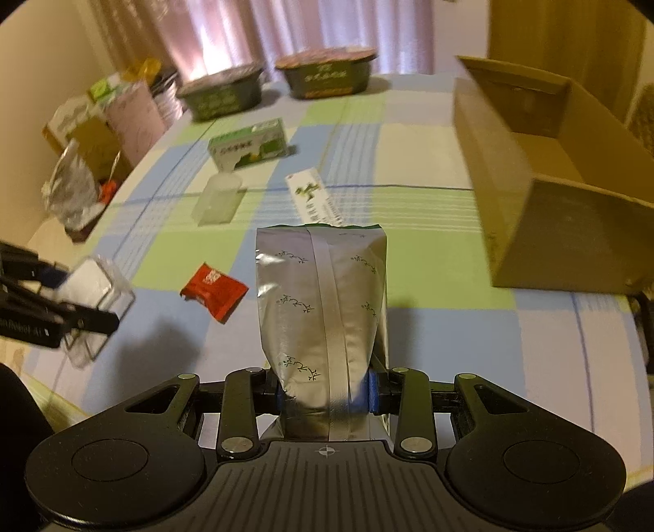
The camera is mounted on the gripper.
[request] More than 6 cm between the camera and the silver foil pouch at pixel (323, 303)?
[reply] yep
[request] please estimate depth for the surface at (182, 51)
[reply] 117.8 cm
[request] Is the surface at (91, 351) nearer than 28 cm to the camera or not?
[reply] yep
